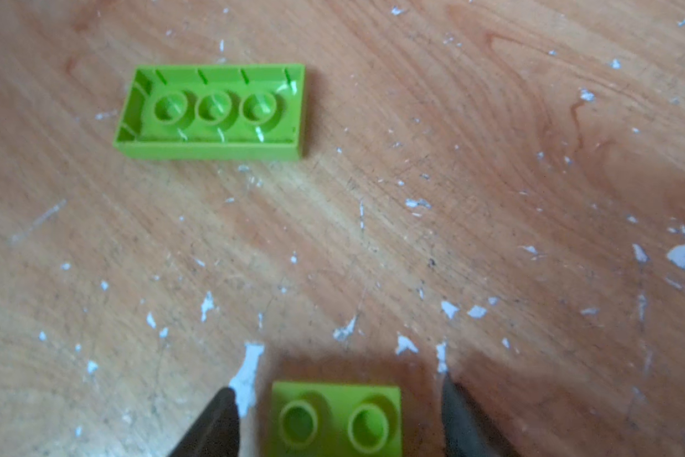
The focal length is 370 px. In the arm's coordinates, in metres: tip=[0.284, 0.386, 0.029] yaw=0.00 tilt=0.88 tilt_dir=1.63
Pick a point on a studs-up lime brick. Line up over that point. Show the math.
Studs-up lime brick: pixel (331, 456)
Going straight down, the gripper lands at: (343, 405)
Gap right in the picture: about -0.002 m
Gap up in the picture: about -0.009 m
Picture right, in the arm's axes = (cos(yaw), sin(yaw)) = (cos(0.00), sin(0.00)) = (1.000, 0.000)
Picture up, in the arm's axes = (-sin(yaw), cos(yaw)) = (0.000, 1.000)
Move = gap right * picture right + gap up * picture up = -0.002 * (1.000, 0.000) + (-0.009) * (0.000, 1.000) = (-0.002, -0.009) m
Target = tip + move = (0.284, 0.386) + (-0.002, -0.009) = (0.282, 0.377) m
Distance to move = sqrt((-0.002)^2 + (-0.009)^2) = 0.009 m
Lined up before moving (within 0.02 m)? 0.009 < 0.02, so yes
